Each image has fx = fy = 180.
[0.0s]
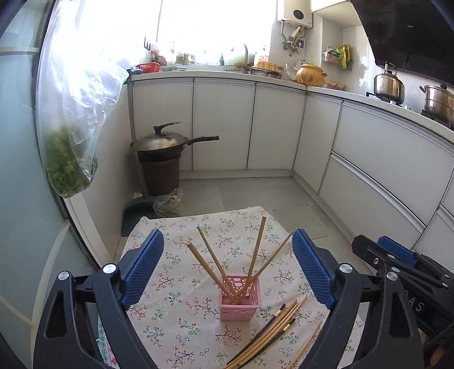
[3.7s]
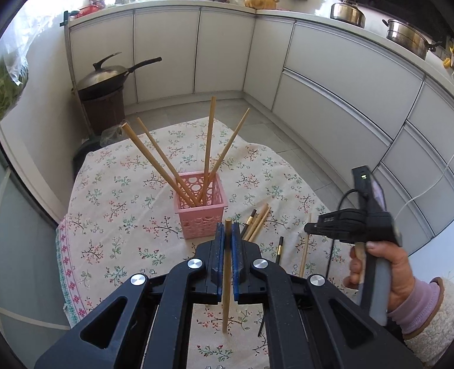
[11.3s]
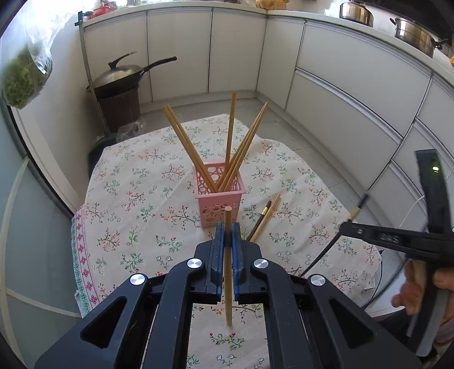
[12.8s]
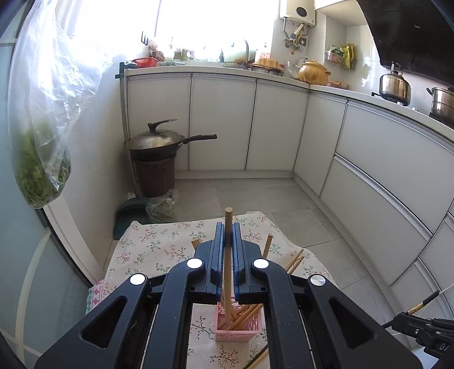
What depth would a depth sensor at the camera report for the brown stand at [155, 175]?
923 millimetres
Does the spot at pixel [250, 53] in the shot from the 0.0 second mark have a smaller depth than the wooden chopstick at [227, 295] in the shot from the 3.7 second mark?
no
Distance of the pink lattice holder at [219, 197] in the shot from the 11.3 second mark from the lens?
275 millimetres
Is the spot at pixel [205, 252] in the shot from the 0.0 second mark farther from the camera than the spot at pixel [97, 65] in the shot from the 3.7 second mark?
no
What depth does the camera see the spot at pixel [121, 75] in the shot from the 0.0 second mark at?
252 millimetres
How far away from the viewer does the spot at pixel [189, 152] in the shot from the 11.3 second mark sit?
293 millimetres
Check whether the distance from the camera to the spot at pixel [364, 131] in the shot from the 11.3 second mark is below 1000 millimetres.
yes
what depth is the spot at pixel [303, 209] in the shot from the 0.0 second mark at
1140 millimetres
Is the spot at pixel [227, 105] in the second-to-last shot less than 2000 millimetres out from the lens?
yes
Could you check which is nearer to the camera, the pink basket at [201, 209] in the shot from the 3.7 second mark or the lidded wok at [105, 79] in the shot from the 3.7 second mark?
the pink basket
